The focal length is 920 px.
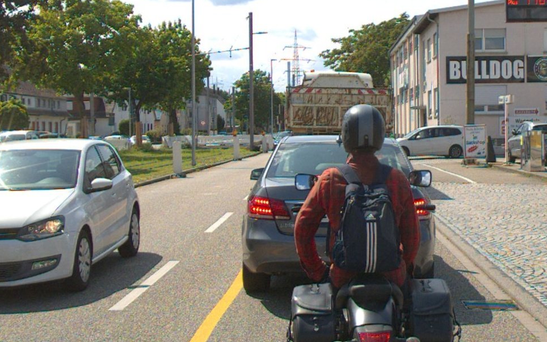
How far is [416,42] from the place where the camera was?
58764 millimetres

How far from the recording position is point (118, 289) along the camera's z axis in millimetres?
9209

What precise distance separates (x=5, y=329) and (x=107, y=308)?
970 mm

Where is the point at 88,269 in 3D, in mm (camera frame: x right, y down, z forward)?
(-1881, 957, 9645)

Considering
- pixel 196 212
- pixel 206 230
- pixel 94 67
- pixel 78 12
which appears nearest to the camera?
pixel 206 230

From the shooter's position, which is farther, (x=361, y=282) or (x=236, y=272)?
(x=236, y=272)

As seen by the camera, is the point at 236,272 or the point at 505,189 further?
the point at 505,189

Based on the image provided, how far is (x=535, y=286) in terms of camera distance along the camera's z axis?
883cm

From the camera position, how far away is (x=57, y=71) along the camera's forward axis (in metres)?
55.0

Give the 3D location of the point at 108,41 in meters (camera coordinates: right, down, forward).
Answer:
(-10.49, -7.88, 59.57)

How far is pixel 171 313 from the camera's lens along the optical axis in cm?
797

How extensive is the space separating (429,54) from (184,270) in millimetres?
46648

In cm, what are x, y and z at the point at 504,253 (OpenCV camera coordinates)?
(286, 97, 1119)

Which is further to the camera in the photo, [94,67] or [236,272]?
[94,67]

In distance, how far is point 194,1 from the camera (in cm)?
4188

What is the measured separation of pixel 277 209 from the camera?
26.2ft

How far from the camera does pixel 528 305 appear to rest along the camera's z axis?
26.6ft

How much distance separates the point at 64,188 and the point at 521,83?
138ft

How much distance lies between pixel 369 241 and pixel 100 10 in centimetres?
5548

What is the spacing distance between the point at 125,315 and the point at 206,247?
14.3 ft

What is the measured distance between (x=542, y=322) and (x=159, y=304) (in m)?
3.35

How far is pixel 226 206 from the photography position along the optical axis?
60.6 ft

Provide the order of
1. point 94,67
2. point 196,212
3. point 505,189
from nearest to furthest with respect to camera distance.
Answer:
point 196,212, point 505,189, point 94,67
